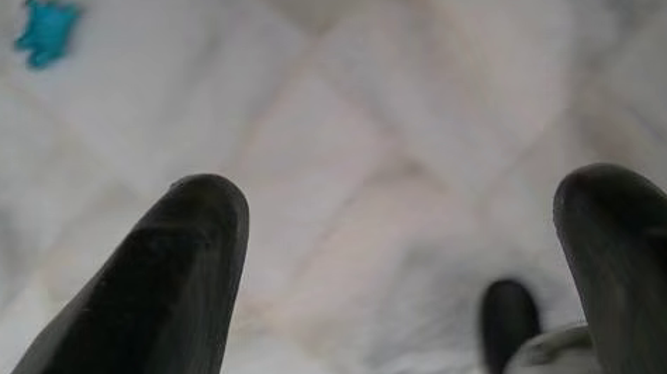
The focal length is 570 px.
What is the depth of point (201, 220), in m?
0.079
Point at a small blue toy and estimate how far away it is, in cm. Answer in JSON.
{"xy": [45, 38], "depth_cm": 72.4}
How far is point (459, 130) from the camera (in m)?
0.641
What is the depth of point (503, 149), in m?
0.634
